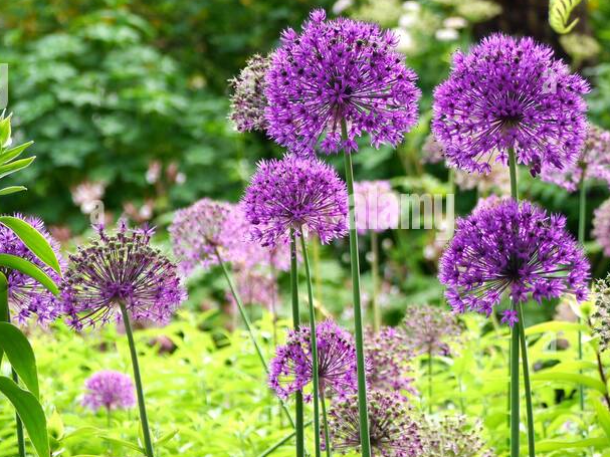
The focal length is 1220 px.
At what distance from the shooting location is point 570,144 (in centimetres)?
159

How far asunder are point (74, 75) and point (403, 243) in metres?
2.40

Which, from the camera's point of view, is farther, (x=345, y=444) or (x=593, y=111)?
(x=593, y=111)

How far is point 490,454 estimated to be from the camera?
6.41 ft

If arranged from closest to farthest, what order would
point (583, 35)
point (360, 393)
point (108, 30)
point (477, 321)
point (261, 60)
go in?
point (360, 393) < point (261, 60) < point (477, 321) < point (583, 35) < point (108, 30)

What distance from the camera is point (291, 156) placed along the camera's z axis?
5.41 ft

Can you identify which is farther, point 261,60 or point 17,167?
point 261,60

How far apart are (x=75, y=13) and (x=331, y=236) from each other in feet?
22.9

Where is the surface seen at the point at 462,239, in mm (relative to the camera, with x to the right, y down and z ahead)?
(192, 13, 1479)

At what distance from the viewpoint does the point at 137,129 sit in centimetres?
729

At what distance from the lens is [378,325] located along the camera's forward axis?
386 cm

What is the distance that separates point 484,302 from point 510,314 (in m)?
0.11

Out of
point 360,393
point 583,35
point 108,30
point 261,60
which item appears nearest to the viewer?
point 360,393

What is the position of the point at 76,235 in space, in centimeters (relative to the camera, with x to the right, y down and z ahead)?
(-126, 4, 687)

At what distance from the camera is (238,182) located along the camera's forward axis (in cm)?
711

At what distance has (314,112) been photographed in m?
1.58

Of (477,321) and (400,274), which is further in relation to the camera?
(400,274)

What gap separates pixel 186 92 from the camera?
7920 mm

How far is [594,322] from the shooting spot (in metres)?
1.80

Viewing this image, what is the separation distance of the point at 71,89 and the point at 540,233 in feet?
20.5

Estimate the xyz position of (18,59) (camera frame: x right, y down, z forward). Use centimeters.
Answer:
(-170, -101, 747)

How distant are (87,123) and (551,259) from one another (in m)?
6.14

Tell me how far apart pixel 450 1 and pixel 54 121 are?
2.50 m
